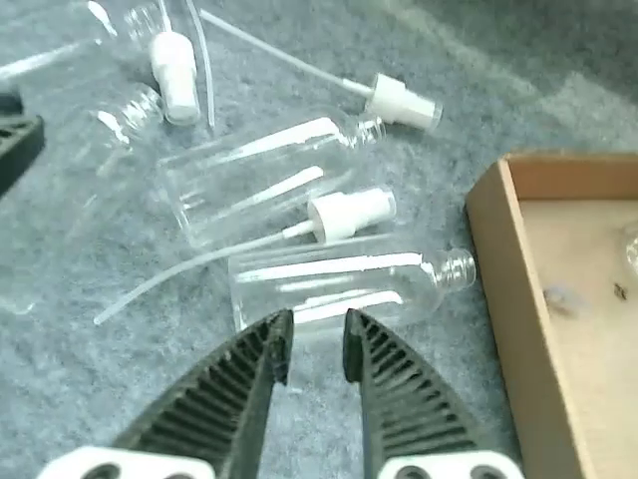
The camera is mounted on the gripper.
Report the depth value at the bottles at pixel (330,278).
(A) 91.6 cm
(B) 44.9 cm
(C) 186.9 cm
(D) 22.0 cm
(D)
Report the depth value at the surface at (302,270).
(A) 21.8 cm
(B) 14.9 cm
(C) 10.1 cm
(A)
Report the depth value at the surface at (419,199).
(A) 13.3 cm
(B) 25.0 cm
(B)
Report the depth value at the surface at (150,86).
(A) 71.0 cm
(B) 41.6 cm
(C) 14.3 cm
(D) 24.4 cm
(D)
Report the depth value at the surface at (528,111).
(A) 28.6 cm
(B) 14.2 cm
(A)
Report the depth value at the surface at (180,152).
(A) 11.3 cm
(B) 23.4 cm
(B)
